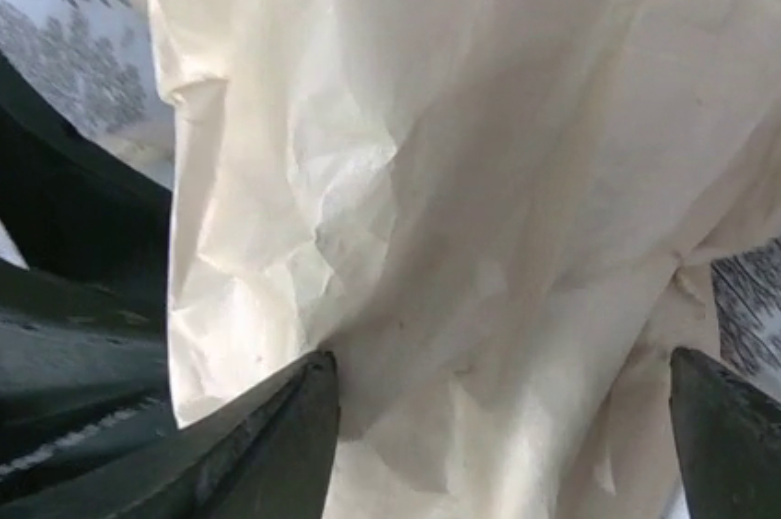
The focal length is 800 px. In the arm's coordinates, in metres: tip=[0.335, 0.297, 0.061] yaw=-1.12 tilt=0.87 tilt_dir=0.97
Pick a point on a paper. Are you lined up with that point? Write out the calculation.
Paper: at (535, 34)
Spot straight below the gripper: (532, 352)
Error right in the picture: about 0.007 m
Error up in the picture: about 0.060 m
Picture right, in the arm's axes = (cos(yaw), sin(yaw)) = (cos(-1.12), sin(-1.12)) = (0.436, -0.900)
Picture up, in the arm's axes = (-sin(yaw), cos(yaw)) = (0.900, 0.436)
Move = error right * picture right + error up * picture up = 0.007 * (0.436, -0.900) + 0.060 * (0.900, 0.436) = (0.057, 0.020) m
New position = tip + move = (0.335, 0.297) + (0.057, 0.020) = (0.392, 0.317) m
Distance to move = sqrt(0.057^2 + 0.020^2) = 0.060 m
Lined up (within 0.02 m)? 0.060 >= 0.02, so no
